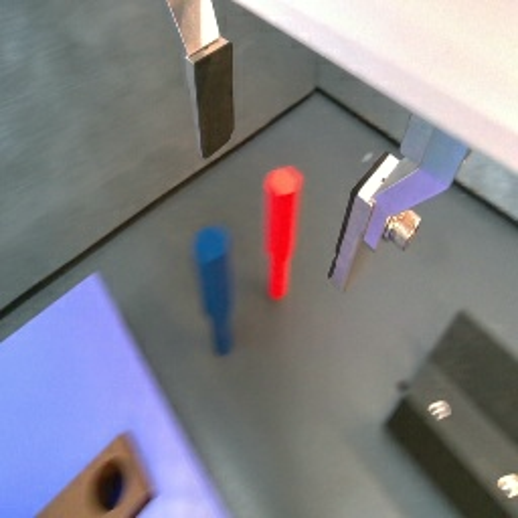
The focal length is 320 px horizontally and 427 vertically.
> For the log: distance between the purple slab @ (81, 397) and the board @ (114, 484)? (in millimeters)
45 millimeters.
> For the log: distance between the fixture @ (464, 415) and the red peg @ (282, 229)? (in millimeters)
172 millimeters.
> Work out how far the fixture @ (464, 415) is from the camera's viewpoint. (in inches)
9 inches.
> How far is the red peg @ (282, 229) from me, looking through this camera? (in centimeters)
23 centimeters.
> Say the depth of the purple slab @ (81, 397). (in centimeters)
20 centimeters.
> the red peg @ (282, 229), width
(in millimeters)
23 millimeters.
